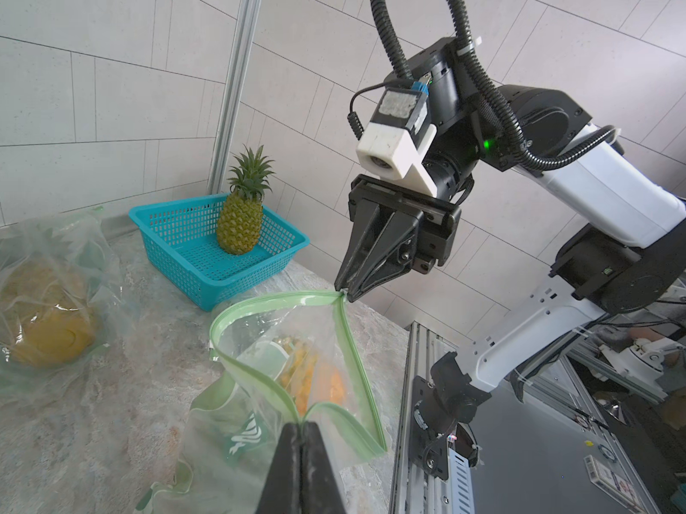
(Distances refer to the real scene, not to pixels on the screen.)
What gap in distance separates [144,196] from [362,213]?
60.5 centimetres

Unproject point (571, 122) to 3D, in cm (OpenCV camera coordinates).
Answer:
(20.8, -11.6, 30.6)

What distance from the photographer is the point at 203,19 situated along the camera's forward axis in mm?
578

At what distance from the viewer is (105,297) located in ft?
1.10

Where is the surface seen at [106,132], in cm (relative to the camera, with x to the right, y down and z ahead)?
(-43.8, -21.6, 48.6)

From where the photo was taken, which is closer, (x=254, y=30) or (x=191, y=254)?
(x=191, y=254)

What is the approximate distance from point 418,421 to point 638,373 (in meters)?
1.06

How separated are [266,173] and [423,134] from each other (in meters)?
0.51

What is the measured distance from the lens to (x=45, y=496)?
0.25 m

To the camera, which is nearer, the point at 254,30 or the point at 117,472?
the point at 117,472

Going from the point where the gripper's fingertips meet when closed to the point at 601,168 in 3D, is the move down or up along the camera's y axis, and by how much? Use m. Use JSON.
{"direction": "up", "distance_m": 0.138}

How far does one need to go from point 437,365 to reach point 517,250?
14.93 inches

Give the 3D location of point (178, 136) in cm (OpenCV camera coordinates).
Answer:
(-39.3, -26.7, 64.6)

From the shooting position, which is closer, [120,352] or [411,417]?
[120,352]

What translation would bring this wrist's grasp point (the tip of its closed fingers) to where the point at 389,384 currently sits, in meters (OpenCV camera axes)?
(0.106, 0.200, 0.522)

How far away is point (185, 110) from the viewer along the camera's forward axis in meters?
0.63

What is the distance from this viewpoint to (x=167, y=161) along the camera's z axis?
0.65 meters

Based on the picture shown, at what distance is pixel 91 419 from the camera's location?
1.038 ft

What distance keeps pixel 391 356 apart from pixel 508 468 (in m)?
0.28

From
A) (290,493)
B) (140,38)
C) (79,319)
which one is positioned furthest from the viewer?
(140,38)

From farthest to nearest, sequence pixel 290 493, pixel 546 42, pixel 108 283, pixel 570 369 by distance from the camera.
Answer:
1. pixel 570 369
2. pixel 546 42
3. pixel 108 283
4. pixel 290 493

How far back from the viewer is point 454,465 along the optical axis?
0.53 metres

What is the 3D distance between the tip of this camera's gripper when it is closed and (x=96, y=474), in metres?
0.37

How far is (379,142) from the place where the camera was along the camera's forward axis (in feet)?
0.68

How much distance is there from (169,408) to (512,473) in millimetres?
632

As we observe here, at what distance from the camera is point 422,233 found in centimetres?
27.6

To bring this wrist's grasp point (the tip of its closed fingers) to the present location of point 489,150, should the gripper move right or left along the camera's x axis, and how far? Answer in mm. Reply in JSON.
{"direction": "right", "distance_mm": 159}
